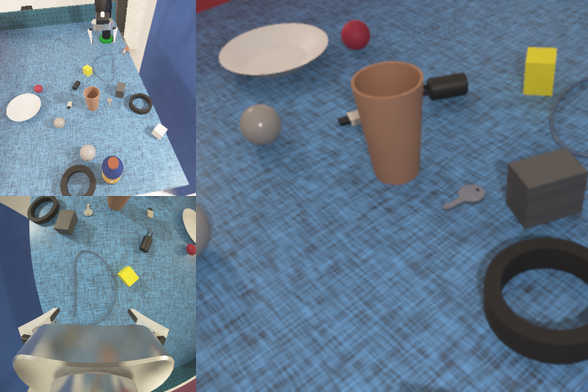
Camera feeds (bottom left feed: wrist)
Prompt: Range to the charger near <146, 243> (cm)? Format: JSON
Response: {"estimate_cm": 22.9}

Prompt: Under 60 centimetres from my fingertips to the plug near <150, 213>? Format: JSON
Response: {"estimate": true}

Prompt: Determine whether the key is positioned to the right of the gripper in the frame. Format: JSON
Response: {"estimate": false}

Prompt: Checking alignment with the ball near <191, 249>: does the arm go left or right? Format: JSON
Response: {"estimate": "right"}

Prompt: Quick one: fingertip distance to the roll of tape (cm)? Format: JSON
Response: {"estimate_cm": 36.6}

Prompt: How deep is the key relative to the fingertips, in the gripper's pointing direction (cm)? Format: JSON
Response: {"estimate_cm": 15.5}

